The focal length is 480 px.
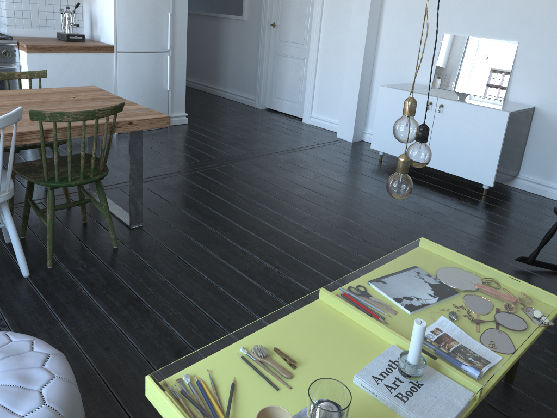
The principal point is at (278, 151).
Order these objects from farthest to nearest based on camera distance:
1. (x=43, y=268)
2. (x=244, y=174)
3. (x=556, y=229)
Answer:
(x=244, y=174) > (x=556, y=229) > (x=43, y=268)

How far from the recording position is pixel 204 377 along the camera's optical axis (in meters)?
8.84

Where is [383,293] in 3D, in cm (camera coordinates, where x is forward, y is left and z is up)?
(895, -196, -265)

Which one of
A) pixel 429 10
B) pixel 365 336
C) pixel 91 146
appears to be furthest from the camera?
pixel 365 336

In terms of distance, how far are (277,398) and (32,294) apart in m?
8.15

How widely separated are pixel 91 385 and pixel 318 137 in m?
3.91

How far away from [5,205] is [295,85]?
429 centimetres

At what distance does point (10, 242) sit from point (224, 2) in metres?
4.96

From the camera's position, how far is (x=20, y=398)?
1.21 metres

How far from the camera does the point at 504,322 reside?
908cm

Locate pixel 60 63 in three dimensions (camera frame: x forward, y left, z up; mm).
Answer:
(4291, 1956, 787)

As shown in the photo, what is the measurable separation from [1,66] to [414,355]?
13.4 ft

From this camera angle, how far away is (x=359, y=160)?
4657 mm

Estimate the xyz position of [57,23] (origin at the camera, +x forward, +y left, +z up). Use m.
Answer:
(4.83, 2.23, 1.30)

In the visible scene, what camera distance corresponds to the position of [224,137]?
199 inches

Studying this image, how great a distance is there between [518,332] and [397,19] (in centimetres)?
718

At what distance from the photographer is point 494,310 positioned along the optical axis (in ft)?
29.7

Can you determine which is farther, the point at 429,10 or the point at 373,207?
the point at 429,10

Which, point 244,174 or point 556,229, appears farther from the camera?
point 244,174

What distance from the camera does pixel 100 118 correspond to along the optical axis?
2548 millimetres

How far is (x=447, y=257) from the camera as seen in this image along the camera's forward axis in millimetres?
8626

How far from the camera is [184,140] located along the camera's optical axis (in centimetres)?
483
